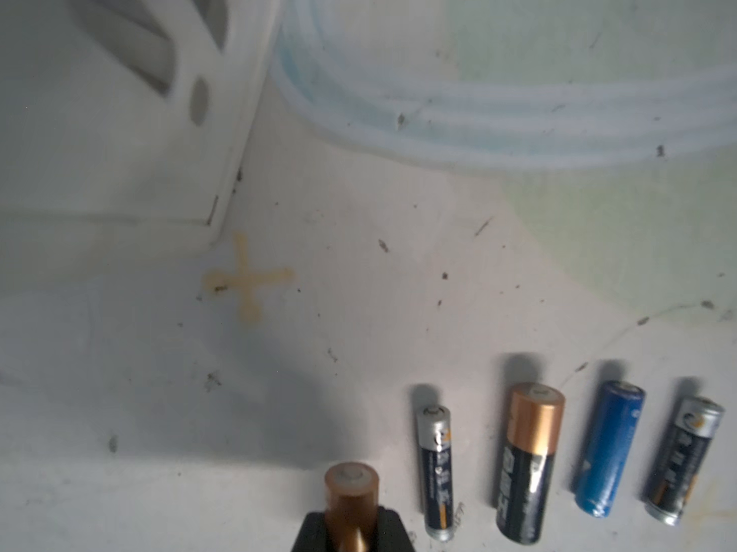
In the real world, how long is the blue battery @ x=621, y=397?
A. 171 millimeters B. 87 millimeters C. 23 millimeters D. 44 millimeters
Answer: D
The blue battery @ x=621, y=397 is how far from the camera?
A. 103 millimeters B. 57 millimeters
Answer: A
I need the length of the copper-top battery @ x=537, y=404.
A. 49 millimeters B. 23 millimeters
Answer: A
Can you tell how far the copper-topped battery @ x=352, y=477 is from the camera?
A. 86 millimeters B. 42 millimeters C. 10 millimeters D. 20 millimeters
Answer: A
